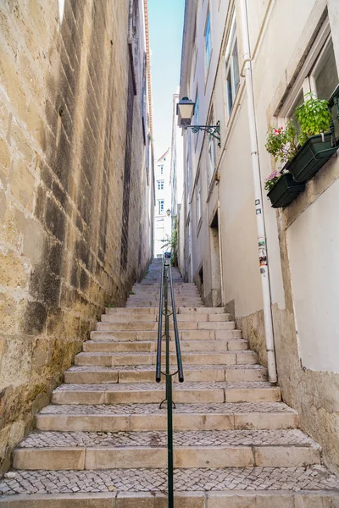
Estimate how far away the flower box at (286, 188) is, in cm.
269.1
